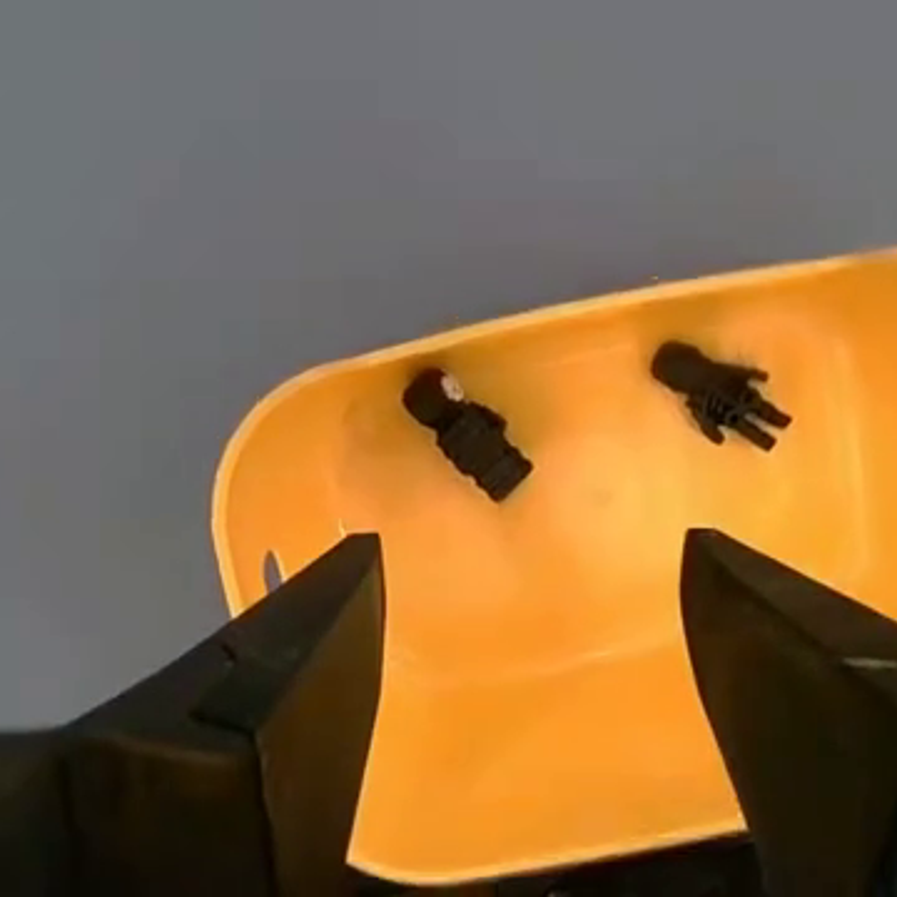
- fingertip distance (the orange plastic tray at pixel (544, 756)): 9.2 centimetres
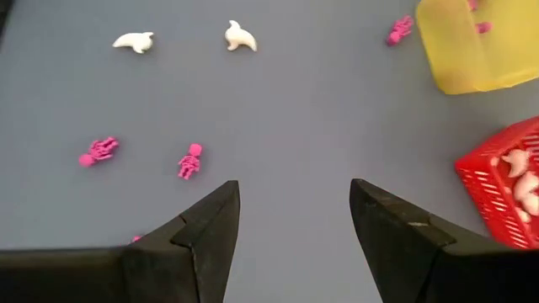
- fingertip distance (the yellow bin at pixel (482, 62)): 24.1 centimetres
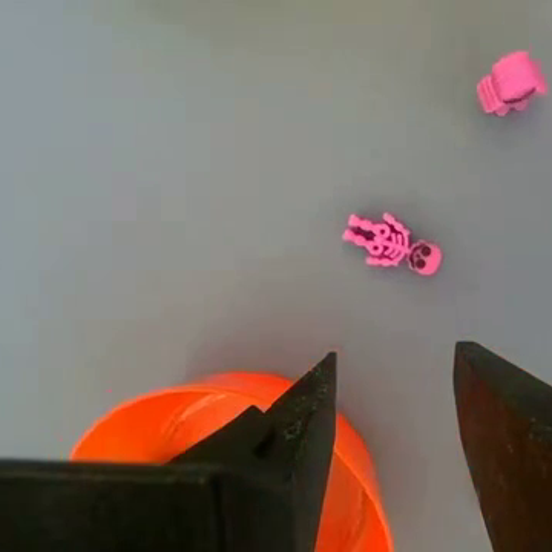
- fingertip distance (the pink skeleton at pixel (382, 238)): 7.1 centimetres
